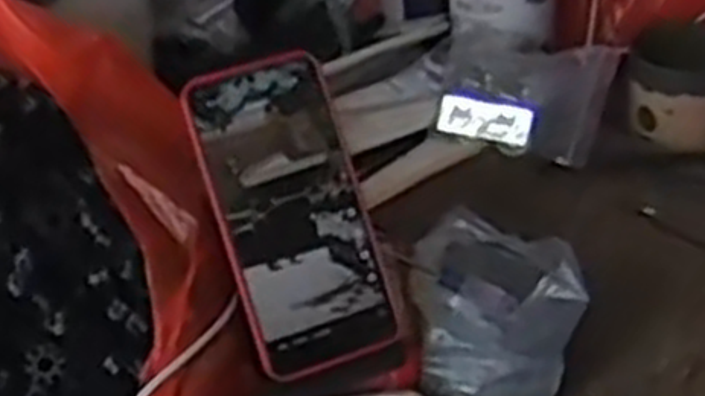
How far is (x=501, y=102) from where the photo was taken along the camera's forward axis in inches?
34.01

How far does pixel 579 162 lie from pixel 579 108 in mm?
57

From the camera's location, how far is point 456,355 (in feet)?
2.060

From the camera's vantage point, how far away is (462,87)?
34.54 inches

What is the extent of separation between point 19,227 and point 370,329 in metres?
0.190

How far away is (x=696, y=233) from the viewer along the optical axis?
770mm

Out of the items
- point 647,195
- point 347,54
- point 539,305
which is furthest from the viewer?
point 347,54

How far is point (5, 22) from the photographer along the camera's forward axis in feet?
1.875

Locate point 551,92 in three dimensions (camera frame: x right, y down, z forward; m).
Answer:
(0.154, -0.082, 0.879)

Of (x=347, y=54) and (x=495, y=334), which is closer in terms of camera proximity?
(x=495, y=334)

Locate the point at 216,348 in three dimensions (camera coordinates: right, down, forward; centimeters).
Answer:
(-7.1, 7.8, 60.1)

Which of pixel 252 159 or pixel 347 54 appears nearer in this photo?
pixel 252 159

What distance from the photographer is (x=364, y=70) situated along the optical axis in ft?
3.020

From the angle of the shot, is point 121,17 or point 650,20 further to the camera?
point 650,20

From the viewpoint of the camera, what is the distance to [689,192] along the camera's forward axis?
2.611ft

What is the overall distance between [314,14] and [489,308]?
35.1cm

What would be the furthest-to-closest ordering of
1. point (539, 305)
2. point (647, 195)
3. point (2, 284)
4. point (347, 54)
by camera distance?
point (347, 54) > point (647, 195) > point (539, 305) > point (2, 284)

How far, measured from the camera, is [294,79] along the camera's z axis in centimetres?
61.0

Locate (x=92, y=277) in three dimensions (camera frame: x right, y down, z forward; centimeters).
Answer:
(-13.1, 4.0, 58.0)

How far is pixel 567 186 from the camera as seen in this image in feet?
2.710

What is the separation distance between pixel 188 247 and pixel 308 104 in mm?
99

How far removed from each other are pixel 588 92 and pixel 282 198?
0.385m

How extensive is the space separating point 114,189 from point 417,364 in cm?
18.9
